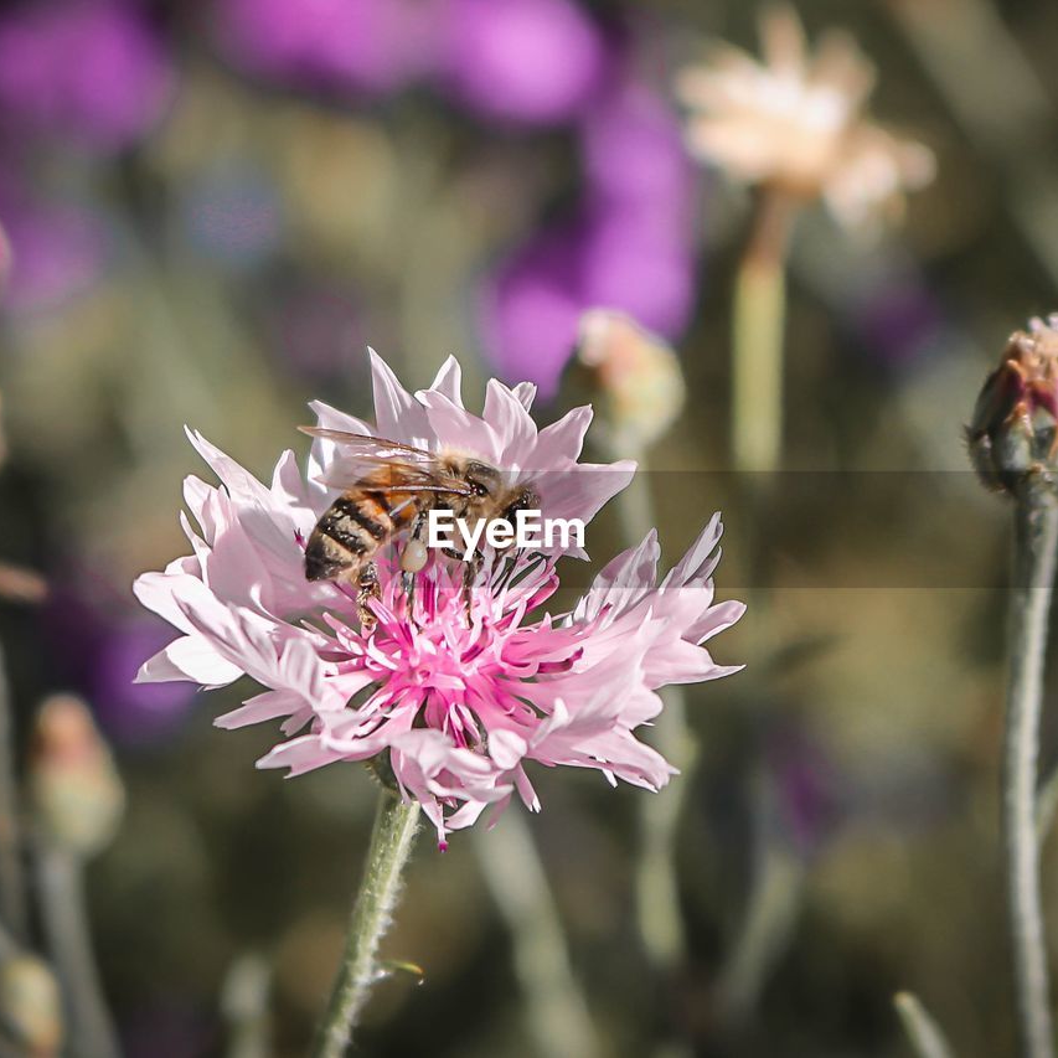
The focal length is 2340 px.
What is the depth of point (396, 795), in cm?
13.0
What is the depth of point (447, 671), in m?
0.141
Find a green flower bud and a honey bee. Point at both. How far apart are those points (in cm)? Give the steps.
Green flower bud: pixel (1047, 418), depth: about 14.1 cm
Honey bee: pixel (397, 509), depth: about 13.9 cm
Difference across the image: about 3.9 cm
Depth difference = 14.1 - 13.9 = 0.2 cm
Distance = sqrt(difference across the image^2 + depth difference^2) = sqrt(3.9^2 + 0.2^2) = 3.9 cm
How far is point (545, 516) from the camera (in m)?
0.143
